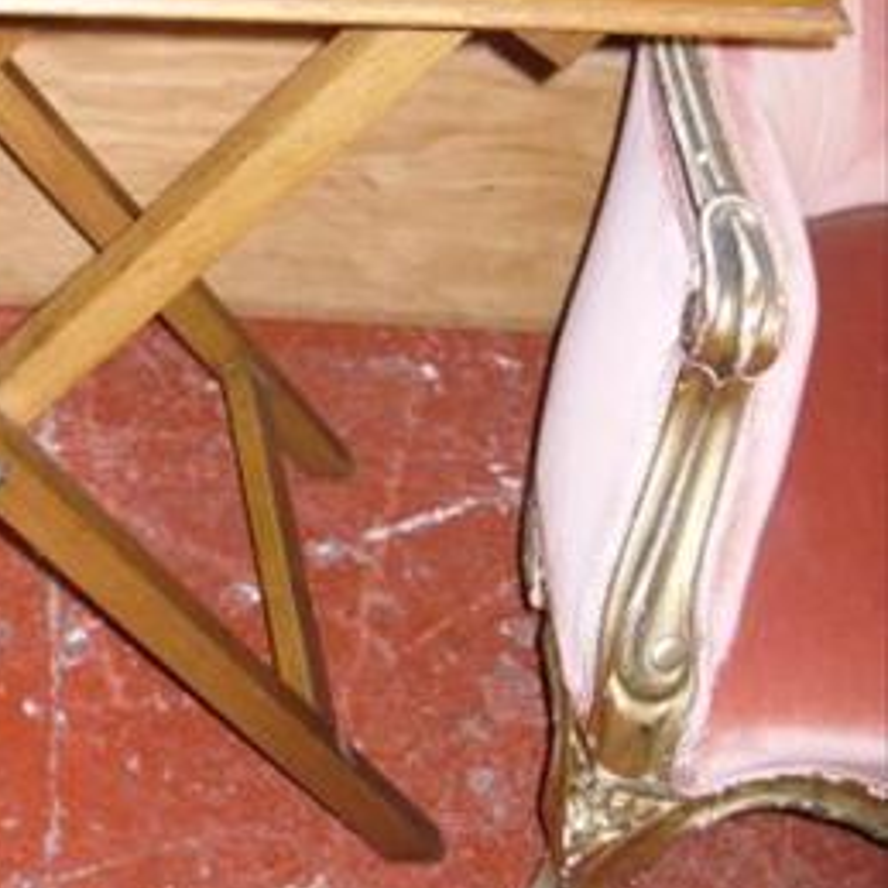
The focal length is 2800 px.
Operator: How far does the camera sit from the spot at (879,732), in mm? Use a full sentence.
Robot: The spot at (879,732) appears at a camera distance of 1706 millimeters.
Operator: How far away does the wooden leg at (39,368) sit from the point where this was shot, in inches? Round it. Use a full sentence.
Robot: Relative to the camera, the wooden leg at (39,368) sits at a depth of 67 inches.
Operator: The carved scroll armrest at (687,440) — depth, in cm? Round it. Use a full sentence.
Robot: From the lens, the carved scroll armrest at (687,440) is about 166 centimeters away.
